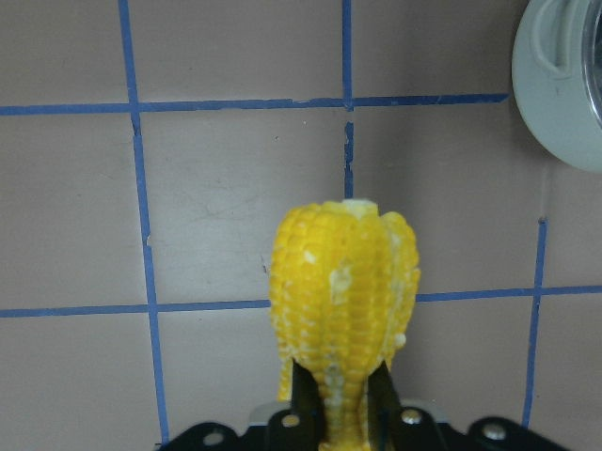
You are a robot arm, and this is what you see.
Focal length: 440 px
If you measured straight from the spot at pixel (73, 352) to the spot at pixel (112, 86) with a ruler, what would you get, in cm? 32.8 centimeters.
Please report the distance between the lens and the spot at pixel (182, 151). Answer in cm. 49.6 centimeters.
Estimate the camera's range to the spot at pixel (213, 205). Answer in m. 0.510 meters.
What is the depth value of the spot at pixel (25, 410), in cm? 55.6 centimeters.
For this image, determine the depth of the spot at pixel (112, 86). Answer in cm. 47.8 centimeters.
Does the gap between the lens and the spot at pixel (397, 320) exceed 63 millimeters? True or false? True.
